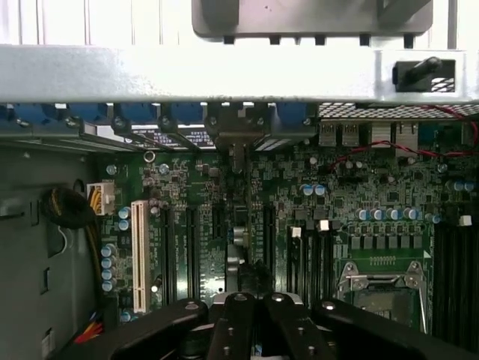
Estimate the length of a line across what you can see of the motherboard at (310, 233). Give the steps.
Real size: about 27.4 cm
Endpoints: (101, 225), (434, 238)
Apparent size = sqrt((434 - 101)^2 + (238 - 225)^2) = 333 px
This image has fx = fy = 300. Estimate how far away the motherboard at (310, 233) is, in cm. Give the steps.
Distance = focal length * real size / apparent size = 300 * 27.4 / 333 = 24.7 cm
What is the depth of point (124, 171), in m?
0.234
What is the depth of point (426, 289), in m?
0.244
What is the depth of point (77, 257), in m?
0.214
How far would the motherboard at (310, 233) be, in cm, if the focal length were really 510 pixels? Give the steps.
Distance = focal length * real size / apparent size = 510 * 27.4 / 333 = 42.0 cm
